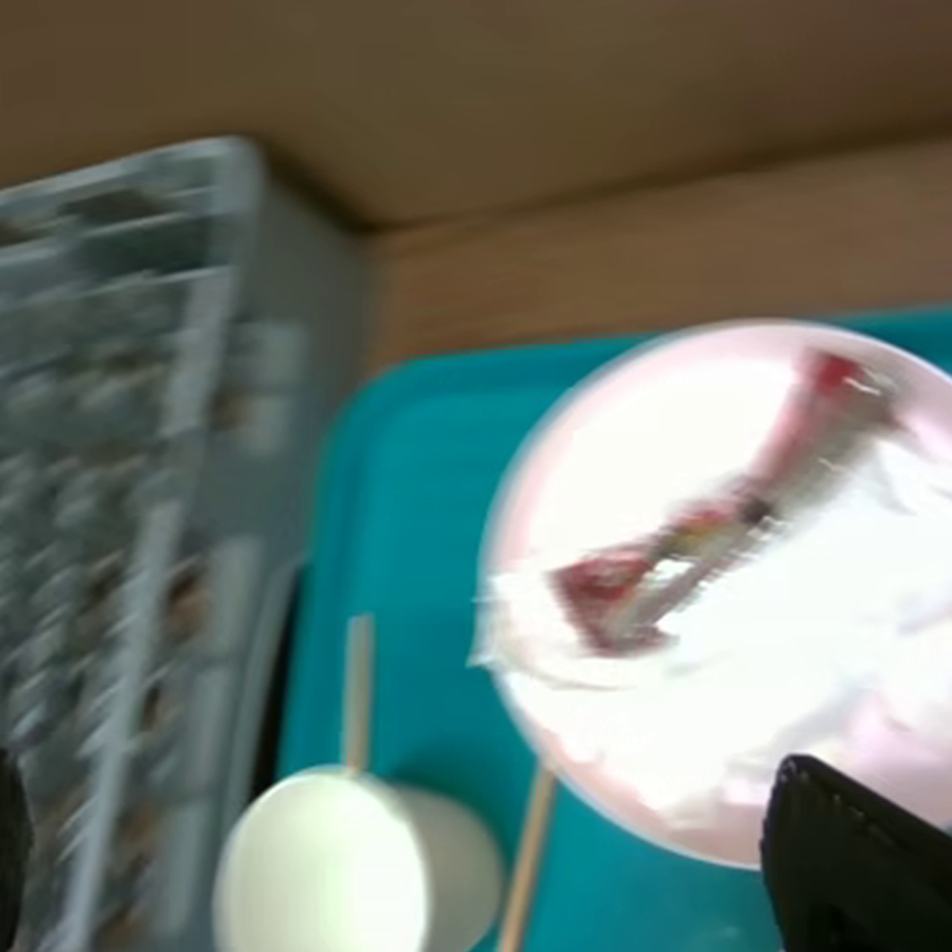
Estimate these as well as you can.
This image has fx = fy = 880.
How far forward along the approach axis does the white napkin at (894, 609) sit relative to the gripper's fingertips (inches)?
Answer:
6.7 in forward.
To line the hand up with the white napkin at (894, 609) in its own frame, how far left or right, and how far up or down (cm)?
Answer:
Move 16.3 cm to the right and 8.5 cm down.
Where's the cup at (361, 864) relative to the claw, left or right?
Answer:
Left, as far as I can tell.
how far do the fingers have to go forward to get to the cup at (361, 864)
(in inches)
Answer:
Estimated 4.9 in.
